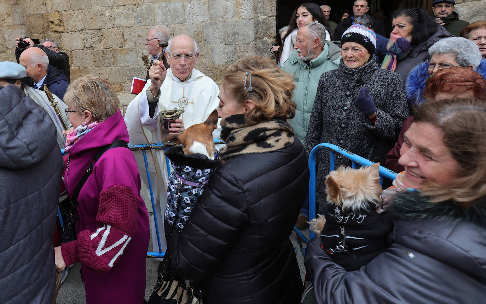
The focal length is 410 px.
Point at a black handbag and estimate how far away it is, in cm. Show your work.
Location: (71, 211)
Opposite edges: (61, 241), (117, 139)
Size in the image = sqrt((117 - 61)**2 + (241 - 139)**2) = 116 px
Physical size ~ 53.8 cm
Depth = focal length * physical size / size in the image = 410 * 53.8 / 116 = 190.2 cm
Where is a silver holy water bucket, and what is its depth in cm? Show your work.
Location: (167, 122)
Opposite edges: (162, 143), (174, 107)
Size in the image = sqrt((174 - 162)**2 + (143 - 107)**2) = 38 px
Physical size ~ 20.3 cm
Depth = focal length * physical size / size in the image = 410 * 20.3 / 38 = 219.0 cm
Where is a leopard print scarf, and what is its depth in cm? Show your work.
Location: (253, 136)
Opposite edges: (221, 138), (293, 133)
Size in the image = sqrt((293 - 221)**2 + (138 - 133)**2) = 72 px
Physical size ~ 26.5 cm
Depth = focal length * physical size / size in the image = 410 * 26.5 / 72 = 150.9 cm
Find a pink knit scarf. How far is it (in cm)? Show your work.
Location: (78, 134)
Opposite edges: (64, 147), (98, 120)
Size in the image = sqrt((98 - 64)**2 + (147 - 120)**2) = 43 px
Physical size ~ 19.3 cm
Depth = focal length * physical size / size in the image = 410 * 19.3 / 43 = 184.0 cm
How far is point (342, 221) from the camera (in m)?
1.32
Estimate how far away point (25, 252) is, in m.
1.42
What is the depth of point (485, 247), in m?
1.07
